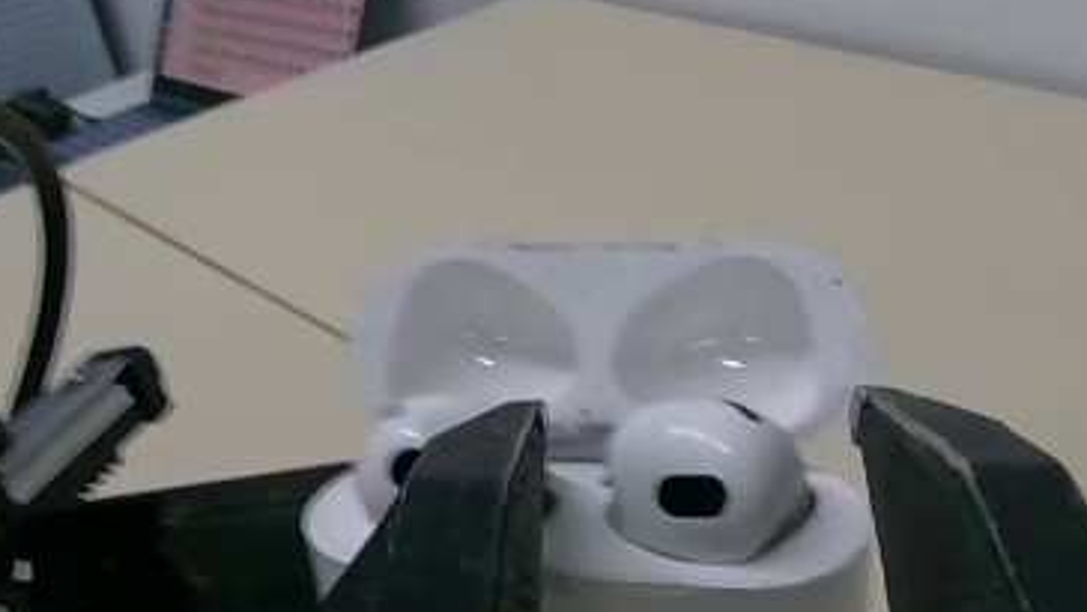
need width of the earbud at (706, 476)
[mm]
Answer: 17 mm
If I'm looking through this camera, how far away is the lid?
1: 54 mm
2: 26 mm
3: 230 mm
4: 111 mm
Answer: 4: 111 mm
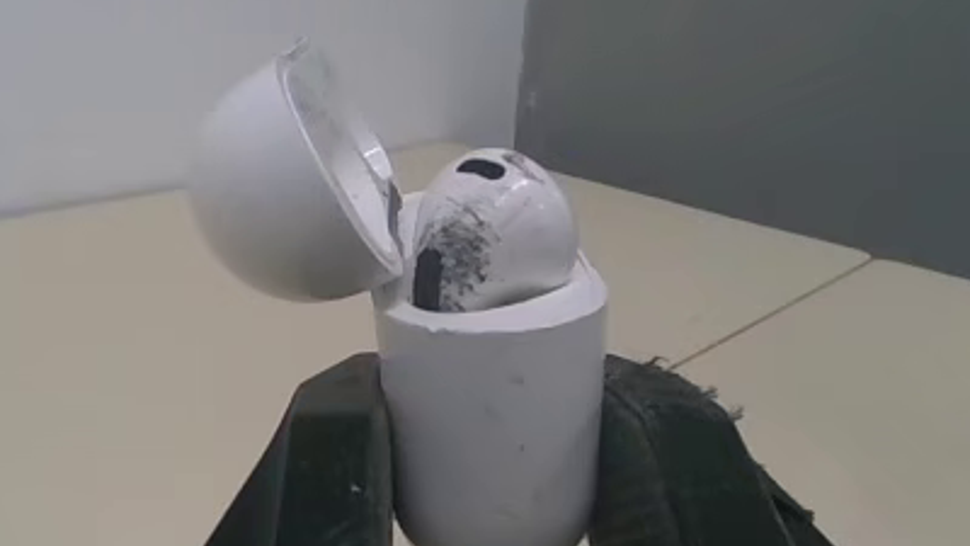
need width of the lid
1: 72 mm
2: 34 mm
3: 16 mm
Answer: 3: 16 mm
If I'm looking through this camera, how far away is the earbud?
1: 157 mm
2: 77 mm
Answer: 2: 77 mm
